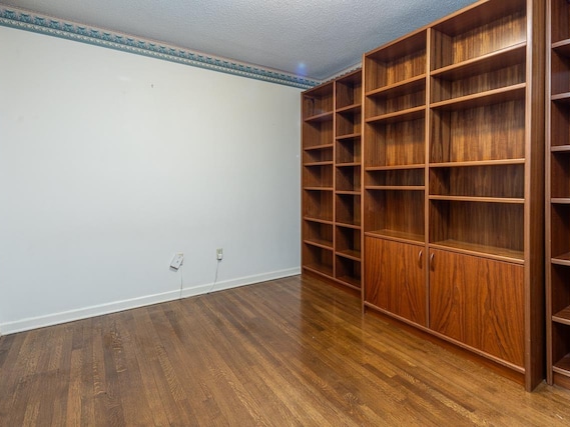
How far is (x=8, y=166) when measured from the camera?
2.71 metres

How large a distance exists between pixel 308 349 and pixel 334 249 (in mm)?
1507

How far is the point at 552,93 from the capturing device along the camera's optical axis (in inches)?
71.7

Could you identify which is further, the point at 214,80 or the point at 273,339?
the point at 214,80

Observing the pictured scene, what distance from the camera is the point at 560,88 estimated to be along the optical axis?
6.15 feet

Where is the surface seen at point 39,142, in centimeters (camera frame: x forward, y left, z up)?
(280, 202, 59)

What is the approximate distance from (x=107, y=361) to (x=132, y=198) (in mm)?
1502

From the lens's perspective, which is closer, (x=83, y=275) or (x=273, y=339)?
(x=273, y=339)

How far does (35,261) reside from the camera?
2836 mm

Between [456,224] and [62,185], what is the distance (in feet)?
10.8

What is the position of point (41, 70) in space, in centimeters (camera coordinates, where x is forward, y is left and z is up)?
(279, 199, 117)

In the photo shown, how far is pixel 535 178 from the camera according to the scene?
1.81 m

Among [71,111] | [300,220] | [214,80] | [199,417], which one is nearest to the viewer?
[199,417]

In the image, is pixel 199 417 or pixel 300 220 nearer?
pixel 199 417

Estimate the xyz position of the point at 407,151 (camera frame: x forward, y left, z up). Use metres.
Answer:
(2.93, -1.10, 0.56)

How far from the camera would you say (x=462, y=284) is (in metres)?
2.19

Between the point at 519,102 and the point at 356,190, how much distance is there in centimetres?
180

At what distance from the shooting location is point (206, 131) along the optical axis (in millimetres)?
3579

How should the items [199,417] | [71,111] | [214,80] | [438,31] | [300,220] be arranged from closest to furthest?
[199,417], [438,31], [71,111], [214,80], [300,220]

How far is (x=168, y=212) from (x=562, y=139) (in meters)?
3.23

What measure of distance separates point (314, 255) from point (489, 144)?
2.51m

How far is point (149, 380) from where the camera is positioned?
2.06 m

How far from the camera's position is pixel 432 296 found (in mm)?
2388
